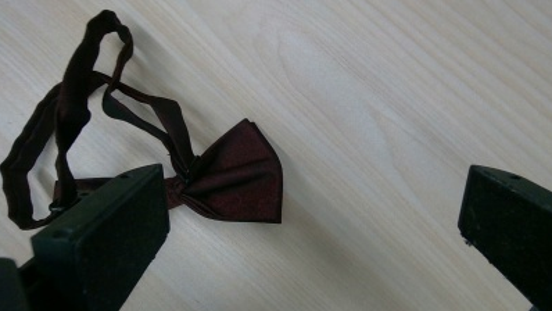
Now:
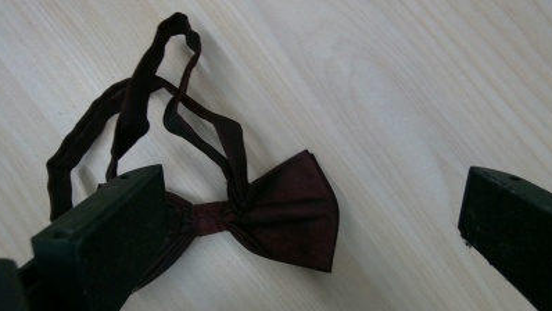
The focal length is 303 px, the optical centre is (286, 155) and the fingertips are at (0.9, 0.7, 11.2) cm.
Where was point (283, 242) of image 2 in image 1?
[234, 203]
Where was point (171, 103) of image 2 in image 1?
[106, 91]
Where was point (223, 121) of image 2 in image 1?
[160, 101]
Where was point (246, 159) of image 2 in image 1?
[188, 133]
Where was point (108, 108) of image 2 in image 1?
[54, 109]
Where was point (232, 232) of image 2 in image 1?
[186, 203]
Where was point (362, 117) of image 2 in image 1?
[295, 82]
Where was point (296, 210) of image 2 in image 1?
[241, 172]
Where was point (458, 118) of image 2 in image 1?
[383, 71]
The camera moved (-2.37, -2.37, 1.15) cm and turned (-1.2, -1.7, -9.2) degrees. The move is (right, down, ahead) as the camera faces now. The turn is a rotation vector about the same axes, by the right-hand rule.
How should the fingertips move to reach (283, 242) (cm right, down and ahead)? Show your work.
Same point in image 1: (234, 203)
Lens distortion: small
Without the rotation = (234, 203) rotated by (1.2, 1.7, 9.2) degrees = (237, 188)
Parallax in y = 188 − 242 = -54 px
Pixels from centre = 188 − 155 = 33 px
Depth = (focal length × move down − pixels from centre × move ahead) ÷ parallax = (303 × (-2.37) − 33 × 1.15) ÷ (-54) = (-718.11 − 37.95) ÷ (-54) = -756.06 ÷ (-54) = 14.0 cm
Right of the camera = (x − centre x) × depth ÷ focal length = (283 − 286) × 14.0 ÷ 303 = -0.1 cm
Down from the camera = (y − centre y) × depth ÷ focal length = (242 − 155) × 14.0 ÷ 303 = 4.0 cm
Offset = (right, down, depth) − fingertips = (-0.1, 4.0, 14.0) − (0.9, 0.7, 11.2) = (-1.0, 3.3, 2.8) cm
Between the fingers? no
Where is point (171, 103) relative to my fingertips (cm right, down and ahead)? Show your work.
Same point in image 1: (106, 91)
Lens distortion: small
Without the rotation = (106, 91) rotated by (1.2, 1.7, 9.2) degrees = (130, 58)
Parallax in y = 58 − 103 = -45 px
Pixels from centre = 58 − 155 = -97 px
Depth = (focal length × move down − pixels from centre × move ahead) ÷ parallax = (303 × (-2.37) − (-97) × 1.15) ÷ (-45) = (-718.11 − (-111.55)) ÷ (-45) = -606.56 ÷ (-45) = 13.5 cm
Right of the camera = (x − centre x) × depth ÷ focal length = (171 − 286) × 13.5 ÷ 303 = -5.1 cm
Down from the camera = (y − centre y) × depth ÷ focal length = (103 − 155) × 13.5 ÷ 303 = -2.3 cm
Offset = (right, down, depth) − fingertips = (-5.1, -2.3, 13.5) − (0.9, 0.7, 11.2) = (-6.0, -3.0, 2.3) cm
Between the fingers? no
